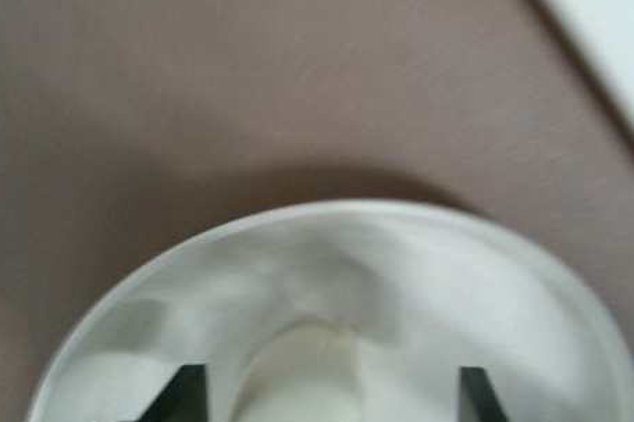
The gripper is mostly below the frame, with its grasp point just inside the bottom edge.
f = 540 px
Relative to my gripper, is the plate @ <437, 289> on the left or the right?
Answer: Right
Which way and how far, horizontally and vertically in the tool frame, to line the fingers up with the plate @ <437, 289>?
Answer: Right by 3.4 cm, up by 3.3 cm
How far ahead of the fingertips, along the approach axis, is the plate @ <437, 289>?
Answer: 1.5 cm
